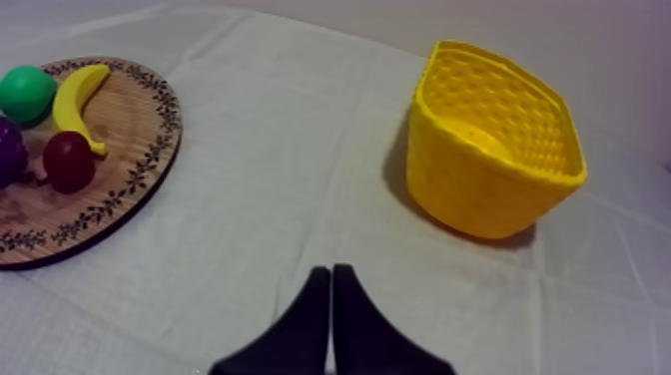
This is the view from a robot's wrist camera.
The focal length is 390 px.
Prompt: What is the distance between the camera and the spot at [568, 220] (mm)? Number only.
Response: 417

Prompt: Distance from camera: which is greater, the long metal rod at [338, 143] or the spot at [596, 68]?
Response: no long metal rod visible

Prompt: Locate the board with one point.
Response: [131, 170]

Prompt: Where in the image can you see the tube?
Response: not in frame

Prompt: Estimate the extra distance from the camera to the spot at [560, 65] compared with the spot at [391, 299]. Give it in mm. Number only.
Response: 278

